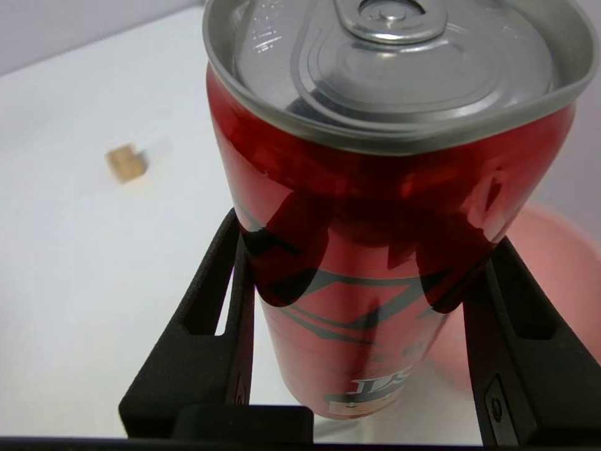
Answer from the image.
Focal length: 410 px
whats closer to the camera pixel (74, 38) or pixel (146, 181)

Pixel (146, 181)

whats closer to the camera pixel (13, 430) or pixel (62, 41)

Pixel (13, 430)

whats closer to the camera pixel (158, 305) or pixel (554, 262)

Pixel (554, 262)

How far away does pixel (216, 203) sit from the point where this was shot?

42.5 cm

